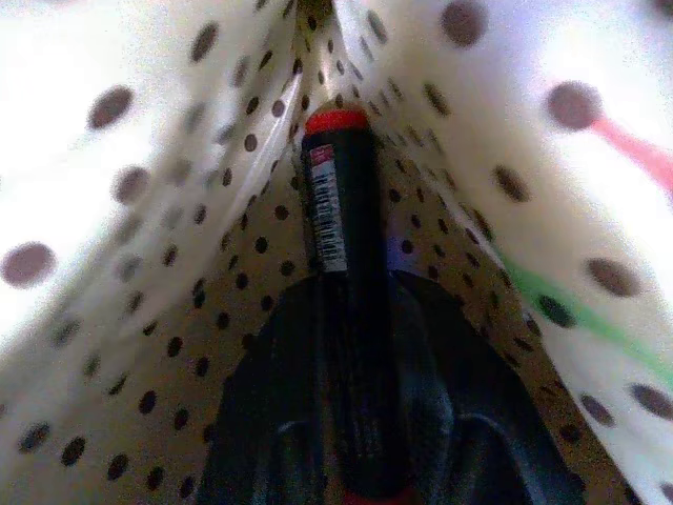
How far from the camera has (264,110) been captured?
3.83 inches

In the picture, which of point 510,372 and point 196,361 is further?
point 196,361

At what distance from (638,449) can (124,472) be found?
3.43 inches

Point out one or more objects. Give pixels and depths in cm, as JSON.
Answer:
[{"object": "red cap", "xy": [338, 121], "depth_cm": 9.3}]

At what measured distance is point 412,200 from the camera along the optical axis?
0.107m

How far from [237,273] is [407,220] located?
0.046m

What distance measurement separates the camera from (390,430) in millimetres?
98

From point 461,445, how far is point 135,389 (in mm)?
60

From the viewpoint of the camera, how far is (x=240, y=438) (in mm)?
60

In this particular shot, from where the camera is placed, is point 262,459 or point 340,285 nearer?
point 262,459

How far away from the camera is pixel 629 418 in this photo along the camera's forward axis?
0.207 ft

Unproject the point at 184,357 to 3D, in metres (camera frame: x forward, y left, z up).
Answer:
(0.092, 0.032, -0.023)

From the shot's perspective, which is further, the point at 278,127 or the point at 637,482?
the point at 278,127

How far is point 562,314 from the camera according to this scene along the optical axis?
2.51 inches

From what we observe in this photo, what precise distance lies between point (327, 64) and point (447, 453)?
88 mm

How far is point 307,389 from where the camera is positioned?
0.065 meters

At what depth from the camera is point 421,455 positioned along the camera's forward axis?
0.069 metres

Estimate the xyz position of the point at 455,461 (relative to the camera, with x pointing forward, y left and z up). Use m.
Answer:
(0.062, -0.019, -0.031)
